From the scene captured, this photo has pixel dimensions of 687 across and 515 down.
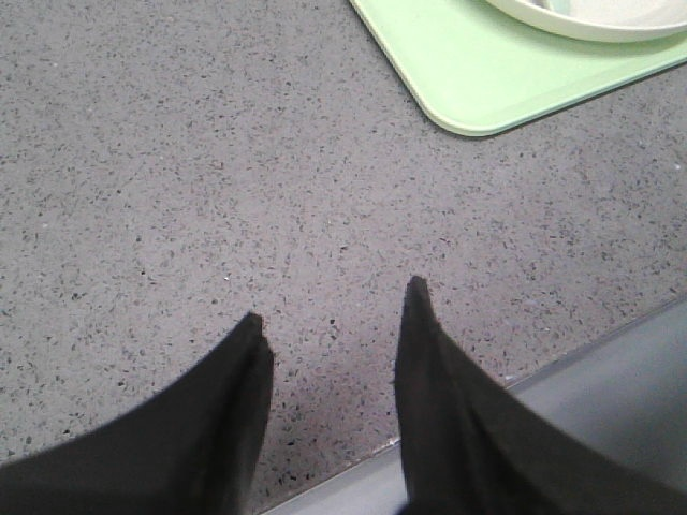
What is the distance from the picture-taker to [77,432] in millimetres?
234

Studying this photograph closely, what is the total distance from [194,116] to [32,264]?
0.12m

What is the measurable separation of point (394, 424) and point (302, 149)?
6.38 inches

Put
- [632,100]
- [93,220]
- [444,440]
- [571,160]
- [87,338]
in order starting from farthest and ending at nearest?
[632,100] → [571,160] → [93,220] → [87,338] → [444,440]

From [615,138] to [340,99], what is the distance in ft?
0.57

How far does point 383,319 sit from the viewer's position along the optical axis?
26.7cm

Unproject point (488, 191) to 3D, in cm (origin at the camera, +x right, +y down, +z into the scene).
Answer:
(8.4, -2.4, 30.6)

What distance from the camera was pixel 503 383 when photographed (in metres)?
0.26

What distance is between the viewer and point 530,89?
341 mm

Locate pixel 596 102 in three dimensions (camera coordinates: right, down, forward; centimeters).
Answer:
(16.3, -8.5, 34.3)

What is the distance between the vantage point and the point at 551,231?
0.30 metres

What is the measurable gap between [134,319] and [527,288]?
201mm

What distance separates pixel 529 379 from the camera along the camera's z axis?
256 mm

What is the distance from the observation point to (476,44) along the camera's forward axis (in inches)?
14.07

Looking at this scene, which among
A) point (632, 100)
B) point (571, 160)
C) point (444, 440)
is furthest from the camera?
point (632, 100)

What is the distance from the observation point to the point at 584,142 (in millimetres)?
327

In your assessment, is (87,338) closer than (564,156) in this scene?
Yes

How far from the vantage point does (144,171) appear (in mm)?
300

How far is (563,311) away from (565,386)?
0.129ft

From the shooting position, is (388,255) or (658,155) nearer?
(388,255)

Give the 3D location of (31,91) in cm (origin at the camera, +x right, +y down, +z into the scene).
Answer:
(-18.9, -8.6, 32.1)

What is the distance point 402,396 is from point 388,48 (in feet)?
0.88

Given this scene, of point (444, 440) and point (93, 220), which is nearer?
point (444, 440)
